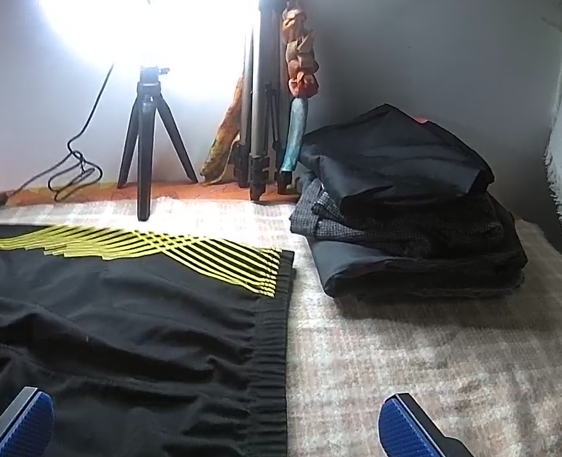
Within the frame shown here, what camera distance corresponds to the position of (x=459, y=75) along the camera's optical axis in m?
0.593

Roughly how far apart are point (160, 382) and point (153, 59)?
0.401m

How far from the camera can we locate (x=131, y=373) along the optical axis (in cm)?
25.8

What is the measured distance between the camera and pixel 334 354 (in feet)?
1.025

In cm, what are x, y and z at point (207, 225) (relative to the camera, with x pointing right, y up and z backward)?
(-9.0, 0.4, -48.3)

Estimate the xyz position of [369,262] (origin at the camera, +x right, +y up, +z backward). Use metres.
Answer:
(0.081, -0.030, -0.353)

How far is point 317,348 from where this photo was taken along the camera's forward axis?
318mm

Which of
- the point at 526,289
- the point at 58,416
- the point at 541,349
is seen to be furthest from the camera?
the point at 526,289

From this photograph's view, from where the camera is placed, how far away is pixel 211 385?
262 mm

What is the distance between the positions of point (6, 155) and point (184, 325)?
465 millimetres

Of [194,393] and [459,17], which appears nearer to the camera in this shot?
[194,393]

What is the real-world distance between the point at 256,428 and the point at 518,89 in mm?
721

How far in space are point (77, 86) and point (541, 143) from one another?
2.743 ft

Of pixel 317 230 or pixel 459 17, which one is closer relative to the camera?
pixel 317 230

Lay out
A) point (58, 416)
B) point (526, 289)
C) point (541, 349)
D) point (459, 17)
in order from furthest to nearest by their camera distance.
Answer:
point (459, 17)
point (526, 289)
point (541, 349)
point (58, 416)

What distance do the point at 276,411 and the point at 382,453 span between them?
8.1 centimetres

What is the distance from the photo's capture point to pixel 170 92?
0.537 meters

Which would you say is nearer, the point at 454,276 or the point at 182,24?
the point at 454,276

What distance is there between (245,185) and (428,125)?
0.949 ft

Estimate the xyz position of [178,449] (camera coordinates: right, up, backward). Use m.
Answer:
(-0.058, -0.133, -0.206)

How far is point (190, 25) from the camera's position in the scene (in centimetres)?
45.6

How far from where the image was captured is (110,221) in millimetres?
477

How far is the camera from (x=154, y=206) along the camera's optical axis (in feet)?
1.703
